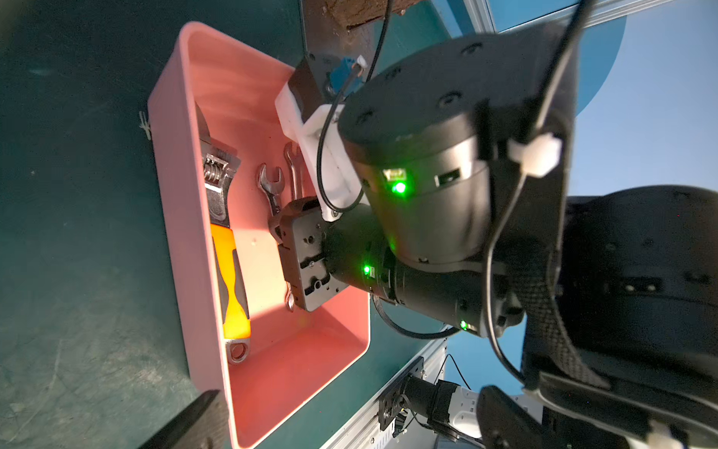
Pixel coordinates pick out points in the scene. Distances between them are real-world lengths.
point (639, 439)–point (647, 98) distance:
70.2 centimeters.
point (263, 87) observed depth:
19.0 centimeters.
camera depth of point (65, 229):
14.7 centimeters.
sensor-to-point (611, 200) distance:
10.2 centimeters.
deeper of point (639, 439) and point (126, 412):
Point (126, 412).
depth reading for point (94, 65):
15.3 centimeters.
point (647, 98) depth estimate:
51.6 centimeters.
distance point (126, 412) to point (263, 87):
23.7 centimeters.
